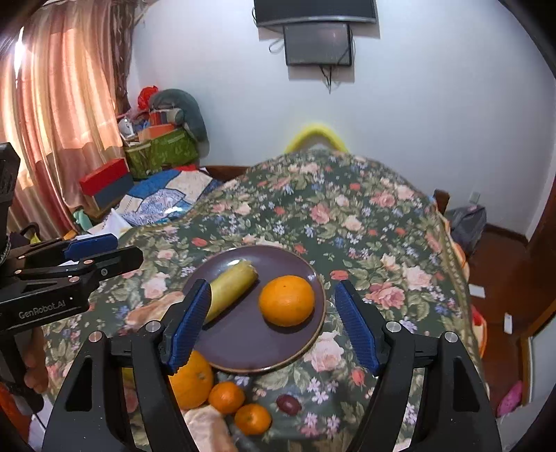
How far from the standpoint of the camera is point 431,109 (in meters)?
0.874

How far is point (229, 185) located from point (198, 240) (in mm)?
310

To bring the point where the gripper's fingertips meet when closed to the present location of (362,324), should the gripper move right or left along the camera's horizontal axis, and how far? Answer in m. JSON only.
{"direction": "right", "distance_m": 0.035}

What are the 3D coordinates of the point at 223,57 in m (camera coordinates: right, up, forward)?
(-0.337, 1.216, 1.119)

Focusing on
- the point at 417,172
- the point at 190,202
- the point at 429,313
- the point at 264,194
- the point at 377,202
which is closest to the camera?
the point at 429,313

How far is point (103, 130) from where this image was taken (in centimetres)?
117.1

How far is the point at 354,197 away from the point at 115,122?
184.6 cm

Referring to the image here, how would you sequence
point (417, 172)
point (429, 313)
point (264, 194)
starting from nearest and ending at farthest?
point (429, 313), point (264, 194), point (417, 172)

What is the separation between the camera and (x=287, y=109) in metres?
1.250

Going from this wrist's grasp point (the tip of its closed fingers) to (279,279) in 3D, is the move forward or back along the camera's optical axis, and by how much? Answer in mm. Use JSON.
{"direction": "forward", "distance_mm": 117}

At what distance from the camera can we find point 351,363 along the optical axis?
0.193 meters

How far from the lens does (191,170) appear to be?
1.010 m

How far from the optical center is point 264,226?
0.432 metres

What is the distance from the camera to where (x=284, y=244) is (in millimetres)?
375

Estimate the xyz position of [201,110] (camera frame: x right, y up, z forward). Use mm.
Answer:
(-555, 951, 1445)

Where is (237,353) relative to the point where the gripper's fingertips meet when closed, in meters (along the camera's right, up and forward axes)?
(-0.040, -0.102, 0.083)

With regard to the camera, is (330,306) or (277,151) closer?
(330,306)

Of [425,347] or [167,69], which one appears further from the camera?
[167,69]

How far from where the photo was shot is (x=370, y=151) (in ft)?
4.011

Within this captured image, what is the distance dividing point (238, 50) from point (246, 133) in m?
0.640

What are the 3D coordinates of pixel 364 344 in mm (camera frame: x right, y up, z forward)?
(35, -43, 68)

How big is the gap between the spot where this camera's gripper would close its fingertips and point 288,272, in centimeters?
17.1

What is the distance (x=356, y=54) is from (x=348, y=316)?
1394 mm

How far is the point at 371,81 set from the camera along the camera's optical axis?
3.082ft

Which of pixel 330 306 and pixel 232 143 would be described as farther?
pixel 232 143

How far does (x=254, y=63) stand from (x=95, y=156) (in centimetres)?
137.1

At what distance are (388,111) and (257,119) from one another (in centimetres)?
87.9
